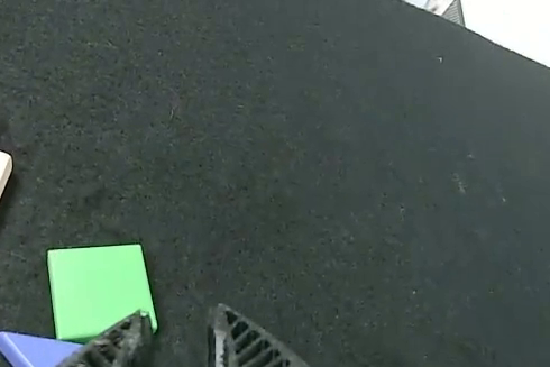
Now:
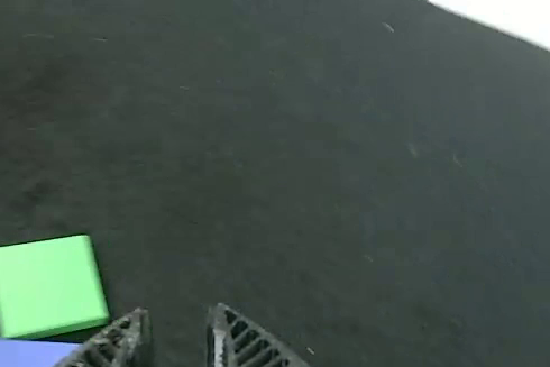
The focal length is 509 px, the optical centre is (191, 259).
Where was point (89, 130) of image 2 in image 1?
[145, 141]
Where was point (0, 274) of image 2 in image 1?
[56, 276]
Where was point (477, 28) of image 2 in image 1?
[526, 65]
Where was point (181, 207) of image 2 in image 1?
[230, 222]
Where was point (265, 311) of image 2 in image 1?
[307, 332]
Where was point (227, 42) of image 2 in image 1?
[281, 62]
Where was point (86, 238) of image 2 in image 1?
[139, 247]
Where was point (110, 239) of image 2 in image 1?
[161, 249]
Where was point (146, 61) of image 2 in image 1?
[202, 76]
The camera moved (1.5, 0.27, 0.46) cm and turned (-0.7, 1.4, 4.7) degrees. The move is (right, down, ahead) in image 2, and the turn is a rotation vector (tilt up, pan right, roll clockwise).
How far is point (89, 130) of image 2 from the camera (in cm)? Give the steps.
In image 1: (145, 141)
Lens distortion: small
With the camera's turn undone = (145, 141) rotated by (0.7, -1.4, -4.7) degrees = (122, 139)
Shift in x = 122 - 89 = 33 px
Pixels from centre = 122 - 191 = -69 px
Depth = (focal length * move right - pixels from centre * move ahead) / shift = (509 * 1.5 - (-69) * 0.46) / 33 = (763.5 - (-31.74)) / 33 = 795.24 / 33 = 24.1 cm
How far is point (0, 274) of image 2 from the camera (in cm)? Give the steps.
In image 1: (56, 276)
Lens distortion: small
With the camera's turn undone = (56, 276) rotated by (0.7, -1.4, -4.7) degrees = (44, 281)
Shift in x = 44 - 0 = 44 px
Pixels from centre = 44 - 191 = -147 px
Depth = (focal length * move right - pixels from centre * move ahead) / shift = (509 * 1.5 - (-147) * 0.46) / 44 = (763.5 - (-67.62)) / 44 = 831.12 / 44 = 18.9 cm
